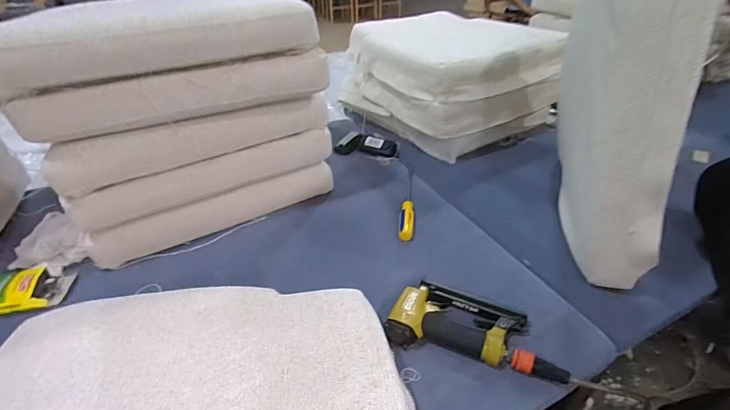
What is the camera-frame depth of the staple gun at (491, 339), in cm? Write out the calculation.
Opposite edges: (387, 337), (577, 380)
Actual size parallel to the image plane ≈ 30.5 cm
Size in the image = √((577 - 387)² + (380 - 337)²) = 195 px
Focal length ≈ 380 px
Depth = focal length × actual size / size in the image = 380 × 30.5 / 195 = 59.4 cm
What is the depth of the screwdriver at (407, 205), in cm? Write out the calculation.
Opposite edges: (411, 168), (404, 242)
Actual size parallel to the image plane ≈ 17.1 cm
Size in the image = √((411 - 404)² + (242 - 168)²) = 74 px
Depth = focal length × actual size / size in the image = 380 × 17.1 / 74 = 87.8 cm
